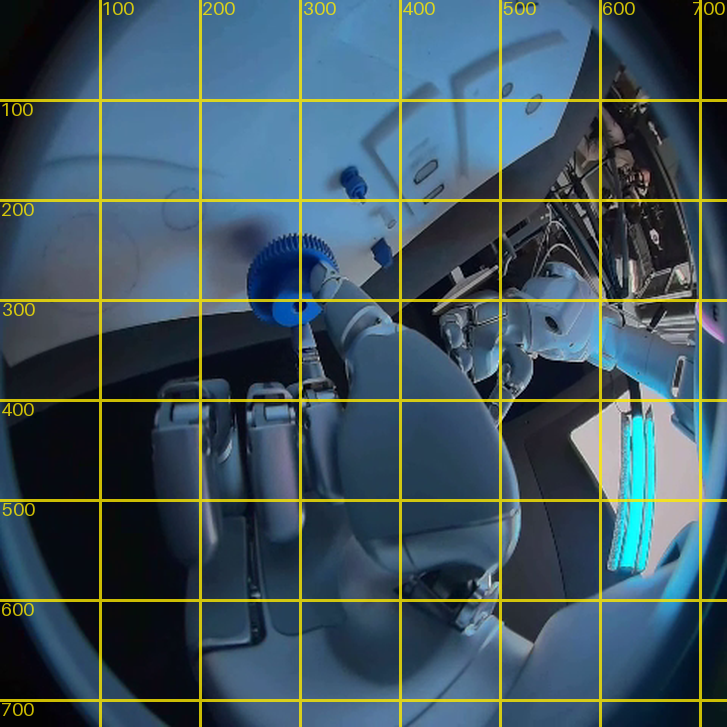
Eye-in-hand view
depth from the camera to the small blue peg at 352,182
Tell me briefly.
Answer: About 11.3 centimetres from the camera.
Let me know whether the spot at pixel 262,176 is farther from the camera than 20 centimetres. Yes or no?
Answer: no
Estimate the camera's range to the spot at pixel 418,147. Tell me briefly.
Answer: Maybe 10.7 centimetres.
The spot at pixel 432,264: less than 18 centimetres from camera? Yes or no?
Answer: no
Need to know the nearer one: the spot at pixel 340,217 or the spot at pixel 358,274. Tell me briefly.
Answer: The spot at pixel 340,217, it seems.
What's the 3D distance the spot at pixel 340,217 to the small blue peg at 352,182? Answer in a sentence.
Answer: That's roughly 3.9 centimetres.
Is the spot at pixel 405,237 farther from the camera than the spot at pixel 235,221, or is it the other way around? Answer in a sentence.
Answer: The spot at pixel 405,237 is deeper.
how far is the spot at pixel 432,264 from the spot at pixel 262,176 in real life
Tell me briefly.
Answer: Just about 39.9 centimetres.
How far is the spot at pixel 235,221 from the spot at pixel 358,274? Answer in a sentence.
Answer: The distance is about 18.6 centimetres.
